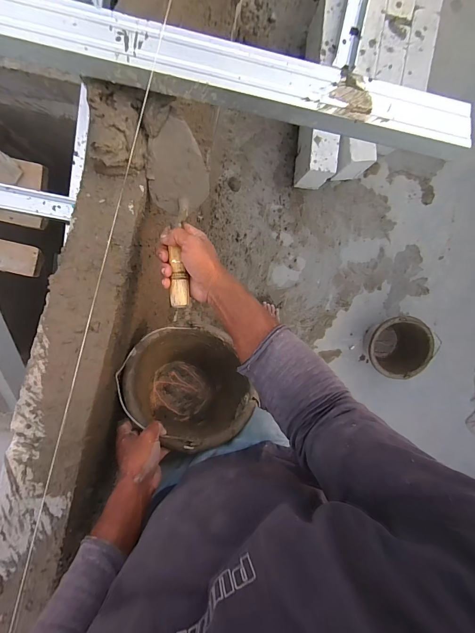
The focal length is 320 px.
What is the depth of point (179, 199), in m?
0.465
